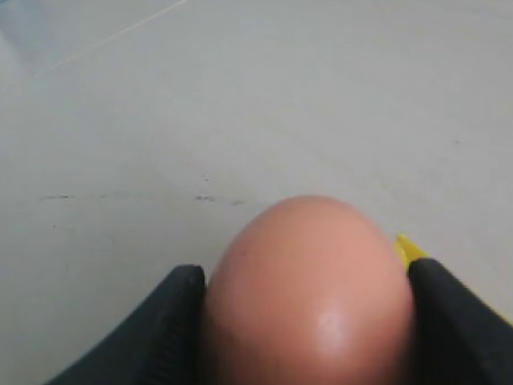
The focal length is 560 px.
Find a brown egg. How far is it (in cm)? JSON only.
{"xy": [307, 323], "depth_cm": 9.1}
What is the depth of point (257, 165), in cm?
35.0
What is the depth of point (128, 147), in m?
0.417
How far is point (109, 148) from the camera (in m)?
0.424
